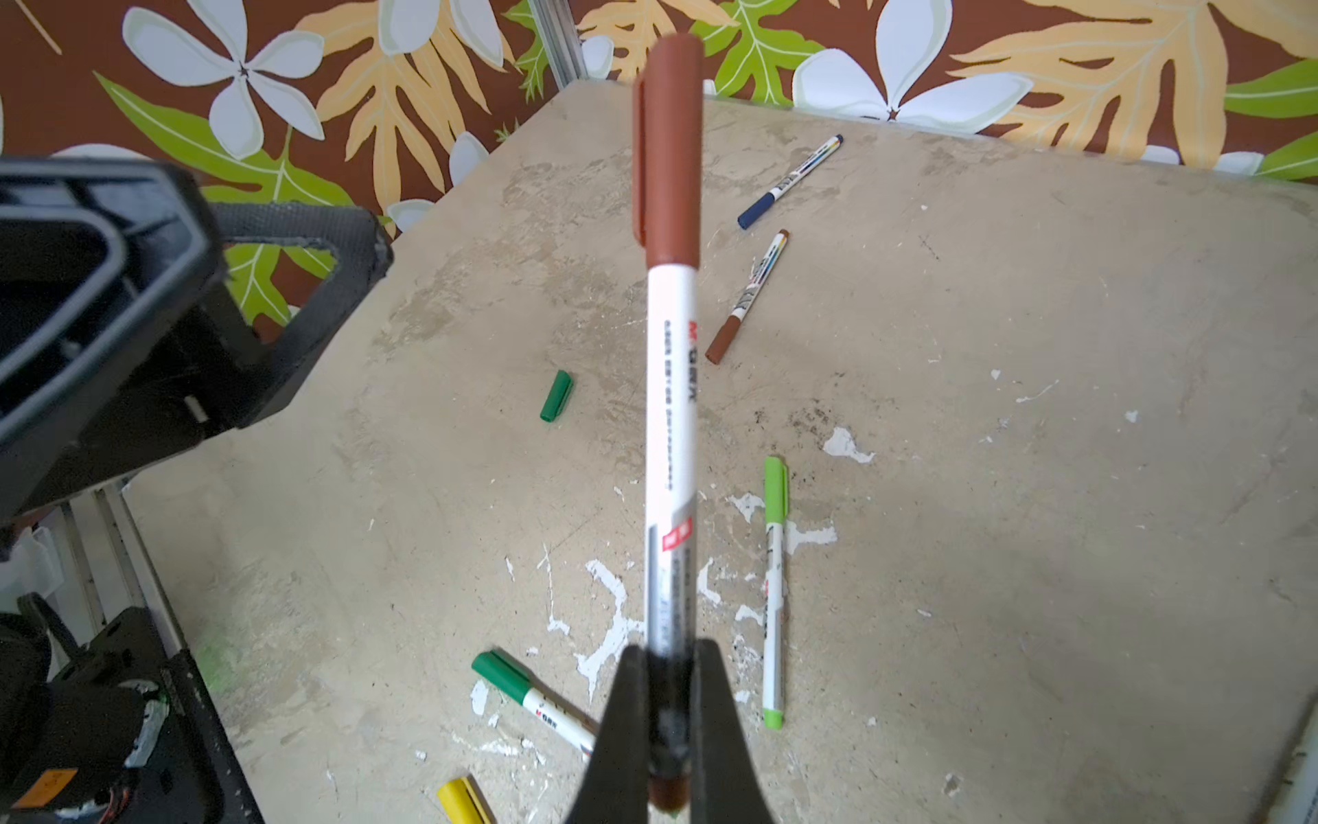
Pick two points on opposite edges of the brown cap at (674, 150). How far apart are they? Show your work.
Physical size ≈ 1.4 cm
Edges: (634, 150), (701, 150)
Apparent size = 701 − 634 = 67 px
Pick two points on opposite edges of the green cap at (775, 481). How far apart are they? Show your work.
Physical size ≈ 4.0 cm
Edges: (775, 456), (777, 523)
Apparent size = √((777 − 775)² + (523 − 456)²) = 67 px
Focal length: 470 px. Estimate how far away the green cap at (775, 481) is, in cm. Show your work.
Distance = focal length × physical size ÷ apparent size = 470 × 4.0 ÷ 67 = 28.1 cm
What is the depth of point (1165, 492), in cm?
25.3
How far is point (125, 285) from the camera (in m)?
0.079
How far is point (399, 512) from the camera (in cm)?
36.5
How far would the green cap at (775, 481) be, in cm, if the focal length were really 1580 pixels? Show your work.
Distance = focal length × physical size ÷ apparent size = 1580 × 4.0 ÷ 67 = 94.3 cm
